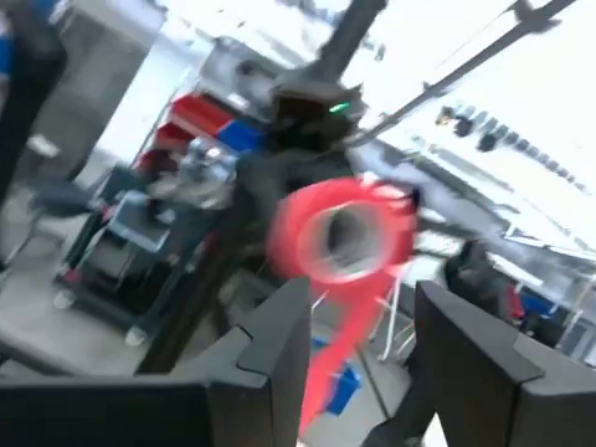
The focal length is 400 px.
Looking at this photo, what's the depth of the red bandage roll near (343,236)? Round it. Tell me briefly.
The red bandage roll near (343,236) sits about 15 cm away.

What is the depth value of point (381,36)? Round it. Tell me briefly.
It's about 345 cm away.

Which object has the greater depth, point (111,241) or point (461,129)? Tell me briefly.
Point (461,129) is more distant.

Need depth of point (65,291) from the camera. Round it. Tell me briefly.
I'd say 232 cm.

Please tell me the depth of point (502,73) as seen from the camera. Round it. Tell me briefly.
About 331 cm.

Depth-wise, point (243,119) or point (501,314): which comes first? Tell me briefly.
Point (501,314), by the look of it.

